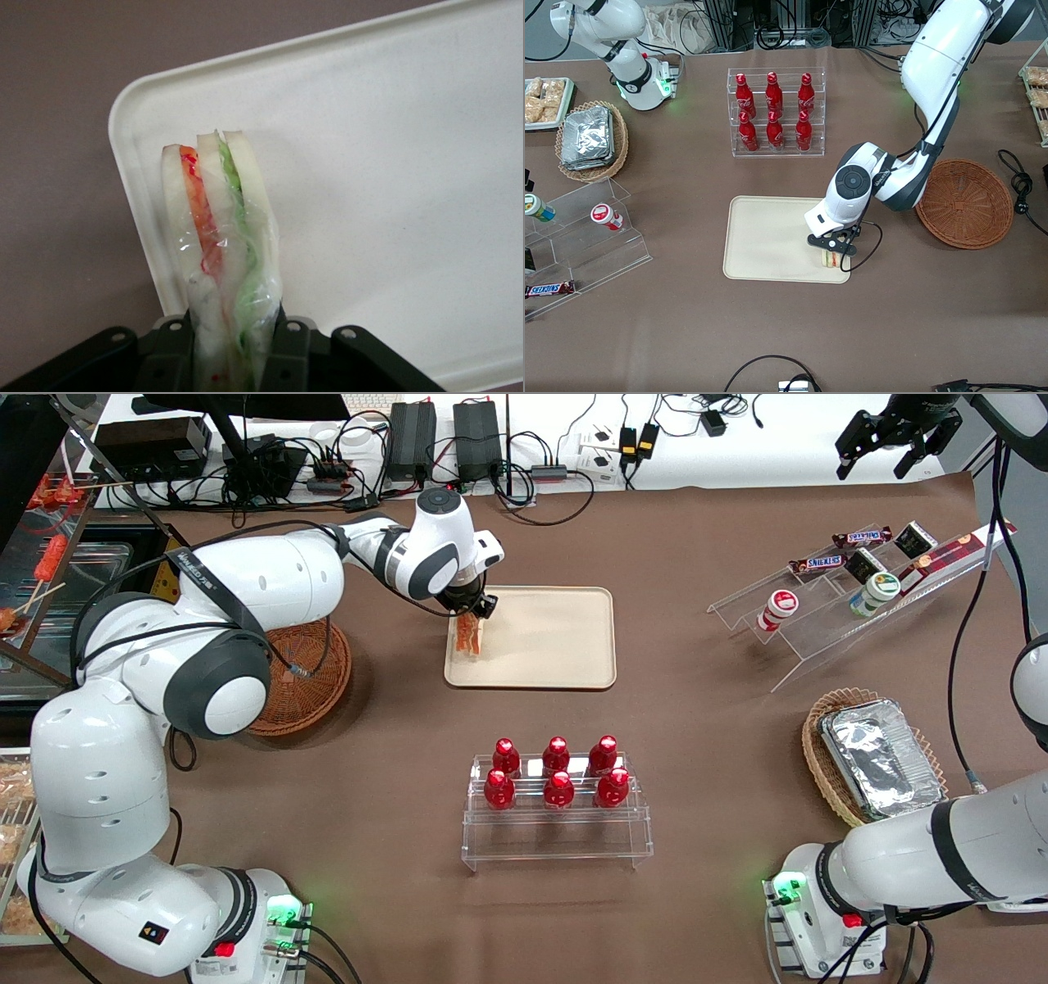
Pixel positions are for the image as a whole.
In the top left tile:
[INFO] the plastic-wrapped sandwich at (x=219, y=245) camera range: 5.2 inches
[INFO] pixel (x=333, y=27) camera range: 8.0 inches
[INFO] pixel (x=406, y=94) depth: 8.3 inches
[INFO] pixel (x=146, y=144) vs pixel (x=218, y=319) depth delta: 3.6 inches
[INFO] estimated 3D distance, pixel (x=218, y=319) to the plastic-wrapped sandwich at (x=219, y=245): 1.2 inches
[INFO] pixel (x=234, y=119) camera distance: 8.2 inches
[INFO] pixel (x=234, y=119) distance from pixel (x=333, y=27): 3.4 inches
